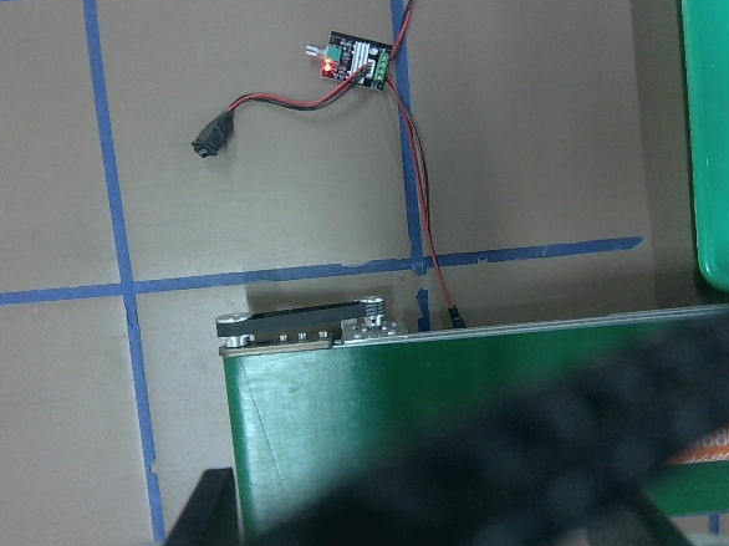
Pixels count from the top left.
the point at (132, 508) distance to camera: 52 centimeters
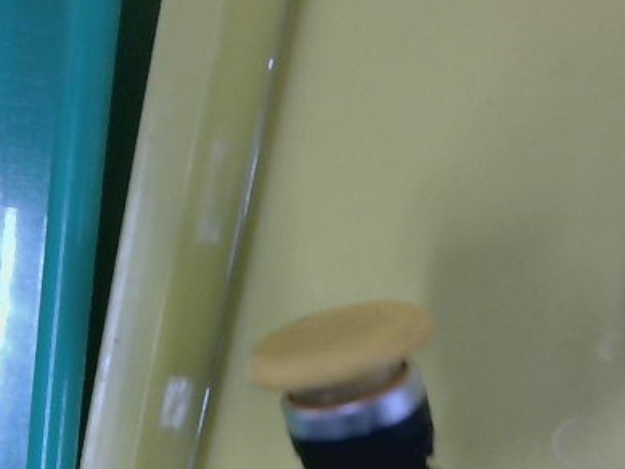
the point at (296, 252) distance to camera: 21 centimeters
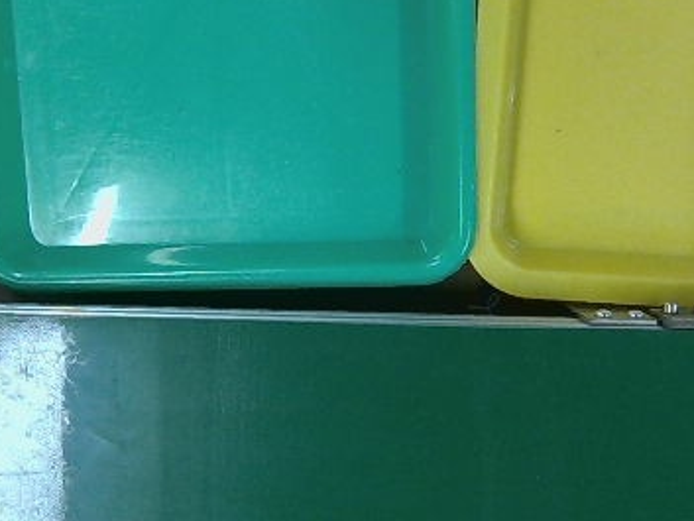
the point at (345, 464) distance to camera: 43 centimeters
